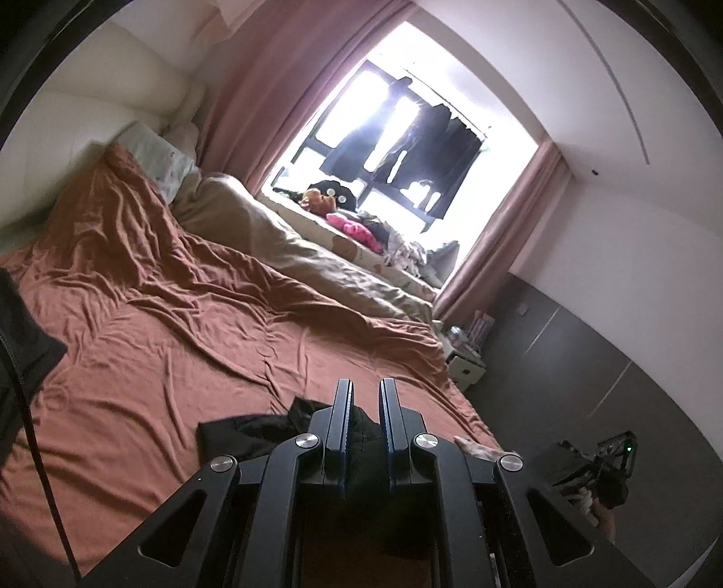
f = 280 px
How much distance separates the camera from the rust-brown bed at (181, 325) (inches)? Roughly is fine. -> 21 in or so.
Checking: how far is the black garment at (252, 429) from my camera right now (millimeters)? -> About 437 mm from the camera.
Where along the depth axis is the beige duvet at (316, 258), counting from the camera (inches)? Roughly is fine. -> The camera is 49 in from the beige duvet at (316, 258).
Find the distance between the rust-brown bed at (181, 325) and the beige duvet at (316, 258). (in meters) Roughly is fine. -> It's about 0.78 m.
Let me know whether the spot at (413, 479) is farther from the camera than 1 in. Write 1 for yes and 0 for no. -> 1
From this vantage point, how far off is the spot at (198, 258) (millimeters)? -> It's about 780 mm away.
